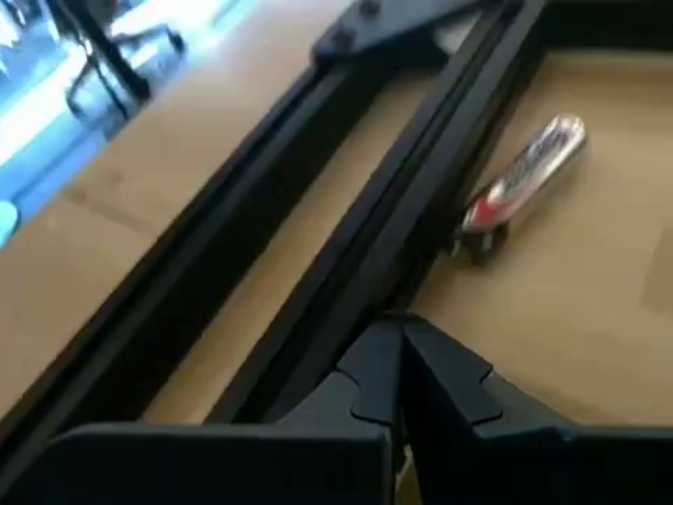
**Question:** how far apart the point at <595, 327> and the black frame rail at <373, 211>
**Answer:** Looks like 2.4 in.

**Question:** Determine the distance from the point at <314, 188> to the point at <606, 401>.
**Answer:** About 4.3 in.

**Question:** Please identify which of the point at <188, 177> and the black frame rail at <373, 211> is nearest the camera.
**Answer:** I'd say the black frame rail at <373, 211>.

**Question:** depth from camera for the point at <606, 401>
**Answer:** Close to 3.5 in.

**Question:** How far from the point at <606, 390> is the point at <453, 401>?
**Answer:** Around 1.9 in, point to point.

**Question:** What distance is the point at <548, 79> from the camera at?
**Answer:** Looks like 5.9 in.

**Question:** Please identify which of the point at <595, 327> and the point at <314, 188> is nearest the camera.
**Answer:** The point at <595, 327> is closest.

**Question:** How far is the point at <188, 177> from the point at <548, 79>?
**Answer:** Around 5.5 in, point to point.

